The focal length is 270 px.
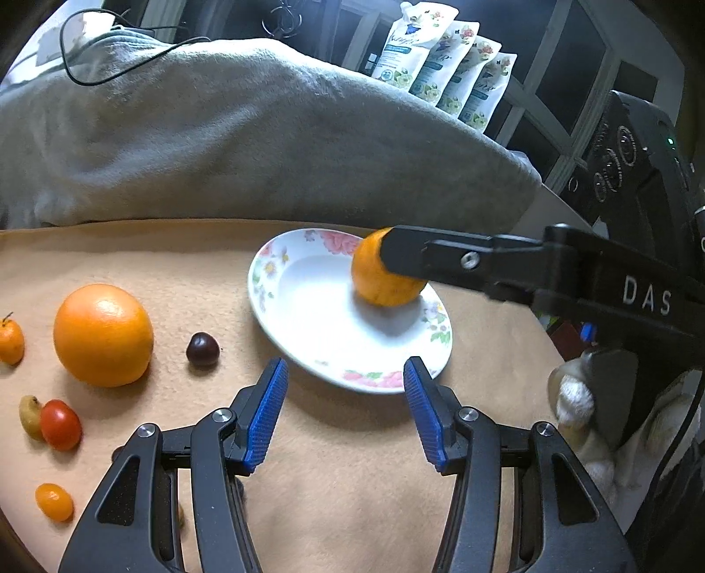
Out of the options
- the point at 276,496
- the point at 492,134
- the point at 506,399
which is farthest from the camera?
the point at 492,134

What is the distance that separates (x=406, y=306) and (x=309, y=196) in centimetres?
14.5

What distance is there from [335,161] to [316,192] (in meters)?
0.04

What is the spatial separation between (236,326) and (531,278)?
0.19 meters

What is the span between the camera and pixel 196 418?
13.5 cm

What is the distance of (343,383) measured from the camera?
15.5cm

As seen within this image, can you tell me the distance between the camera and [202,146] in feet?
0.58

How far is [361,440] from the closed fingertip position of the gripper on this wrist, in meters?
0.07

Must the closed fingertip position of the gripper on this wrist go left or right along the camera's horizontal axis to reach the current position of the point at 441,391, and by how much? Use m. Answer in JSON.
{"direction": "right", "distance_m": 0.035}

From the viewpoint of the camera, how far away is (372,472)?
14.7 centimetres

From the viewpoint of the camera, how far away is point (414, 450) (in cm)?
16.6

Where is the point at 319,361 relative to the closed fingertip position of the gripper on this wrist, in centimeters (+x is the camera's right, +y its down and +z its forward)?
(-1.9, 1.1, 4.7)

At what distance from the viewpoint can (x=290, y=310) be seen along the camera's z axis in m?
0.21

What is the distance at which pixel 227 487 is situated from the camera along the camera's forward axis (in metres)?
0.05

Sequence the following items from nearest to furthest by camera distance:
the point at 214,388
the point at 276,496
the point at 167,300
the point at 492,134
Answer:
1. the point at 276,496
2. the point at 214,388
3. the point at 167,300
4. the point at 492,134

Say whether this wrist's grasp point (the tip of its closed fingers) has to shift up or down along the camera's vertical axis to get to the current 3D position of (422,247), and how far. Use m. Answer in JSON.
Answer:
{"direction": "up", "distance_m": 0.051}

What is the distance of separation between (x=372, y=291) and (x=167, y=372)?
0.17 metres

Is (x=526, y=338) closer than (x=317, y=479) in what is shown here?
No

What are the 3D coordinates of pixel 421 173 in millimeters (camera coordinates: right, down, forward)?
(85, -138, 285)

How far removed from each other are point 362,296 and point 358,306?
0.01m

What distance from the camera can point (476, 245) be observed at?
8.1 cm

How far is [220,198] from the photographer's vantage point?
220mm

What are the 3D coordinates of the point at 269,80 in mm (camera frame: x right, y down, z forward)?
(-64, -175, 166)

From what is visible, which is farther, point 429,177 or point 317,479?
point 429,177

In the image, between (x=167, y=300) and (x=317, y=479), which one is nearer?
(x=317, y=479)

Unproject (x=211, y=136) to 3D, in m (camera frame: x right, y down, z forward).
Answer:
(-0.112, -0.129, 0.176)

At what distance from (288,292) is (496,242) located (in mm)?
177
